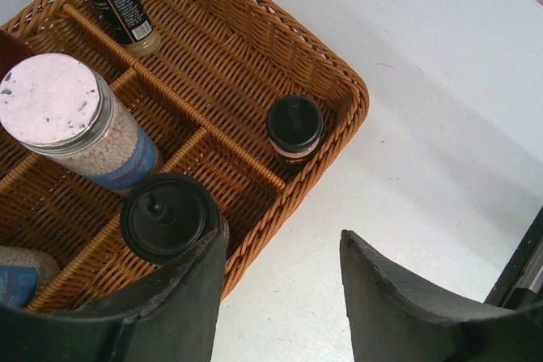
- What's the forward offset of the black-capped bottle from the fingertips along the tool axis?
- around 32 mm
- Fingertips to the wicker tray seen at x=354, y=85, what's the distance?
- around 212 mm
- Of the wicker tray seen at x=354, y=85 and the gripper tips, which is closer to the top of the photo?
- the wicker tray seen at x=354, y=85
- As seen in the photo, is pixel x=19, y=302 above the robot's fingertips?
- no
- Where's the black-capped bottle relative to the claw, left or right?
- left
